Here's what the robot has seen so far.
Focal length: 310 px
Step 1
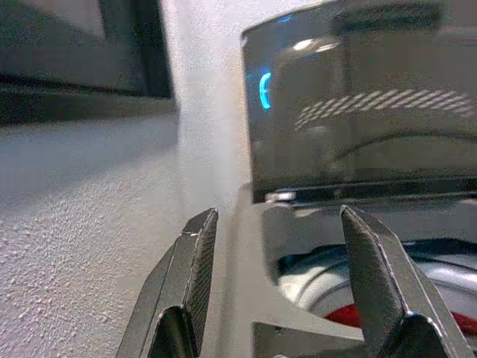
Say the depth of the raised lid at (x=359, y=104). It's roughly 50 centimetres from the lens.
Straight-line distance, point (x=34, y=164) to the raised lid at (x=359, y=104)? Somewhere around 45 centimetres.
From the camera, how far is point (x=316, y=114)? 50 centimetres from the camera.
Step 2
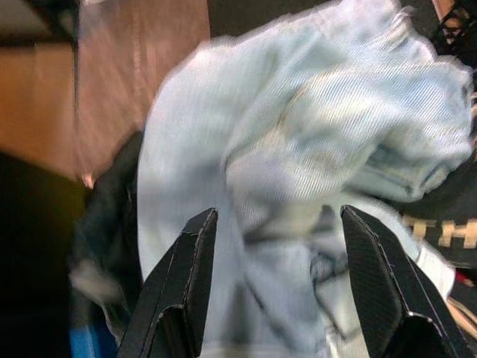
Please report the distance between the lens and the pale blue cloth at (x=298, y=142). Approximately 13 centimetres.
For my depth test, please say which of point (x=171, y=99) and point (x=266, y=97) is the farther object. Point (x=171, y=99) is further away.
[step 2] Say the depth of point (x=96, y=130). Around 78 centimetres.
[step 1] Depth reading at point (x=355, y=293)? Its depth is about 9 centimetres.
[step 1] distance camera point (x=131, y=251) Roughly 41 centimetres from the viewpoint.
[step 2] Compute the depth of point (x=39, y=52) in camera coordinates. The depth is 84 centimetres.
